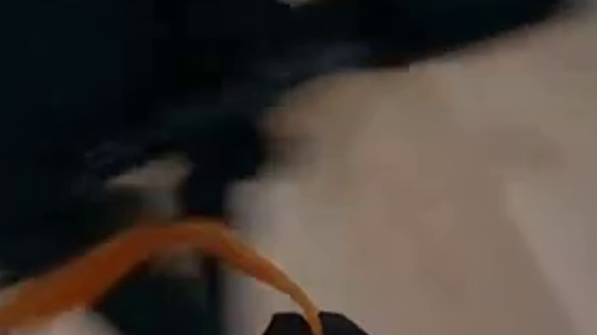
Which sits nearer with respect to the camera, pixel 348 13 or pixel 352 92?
pixel 348 13

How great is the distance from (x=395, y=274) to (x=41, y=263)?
307mm

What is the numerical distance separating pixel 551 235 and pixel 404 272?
84 millimetres

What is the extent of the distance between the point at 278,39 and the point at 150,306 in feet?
0.199

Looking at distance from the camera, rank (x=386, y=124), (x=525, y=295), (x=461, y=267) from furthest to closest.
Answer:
(x=386, y=124)
(x=461, y=267)
(x=525, y=295)

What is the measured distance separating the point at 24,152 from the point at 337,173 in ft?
1.212

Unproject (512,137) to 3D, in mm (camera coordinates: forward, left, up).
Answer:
(441, -133, 18)

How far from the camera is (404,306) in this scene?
0.396 m

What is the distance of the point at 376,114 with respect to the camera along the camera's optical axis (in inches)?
20.05

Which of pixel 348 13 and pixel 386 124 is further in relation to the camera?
pixel 386 124

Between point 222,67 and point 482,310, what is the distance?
0.923 ft

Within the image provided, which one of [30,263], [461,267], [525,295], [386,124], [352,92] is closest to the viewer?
[30,263]

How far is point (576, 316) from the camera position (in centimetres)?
35.0

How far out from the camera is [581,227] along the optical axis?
1.253ft

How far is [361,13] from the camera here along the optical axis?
14.2 cm

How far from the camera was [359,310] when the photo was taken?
1.338 ft

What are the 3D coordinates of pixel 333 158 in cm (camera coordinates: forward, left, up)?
(49.9, -2.5, 0.5)

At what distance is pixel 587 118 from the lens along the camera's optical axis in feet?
1.400

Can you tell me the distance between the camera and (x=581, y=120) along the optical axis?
1.403 ft

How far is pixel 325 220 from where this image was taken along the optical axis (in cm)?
46.4

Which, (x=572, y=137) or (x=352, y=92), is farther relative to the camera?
(x=352, y=92)

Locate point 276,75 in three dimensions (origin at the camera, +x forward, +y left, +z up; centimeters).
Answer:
(14.3, 0.5, 1.8)
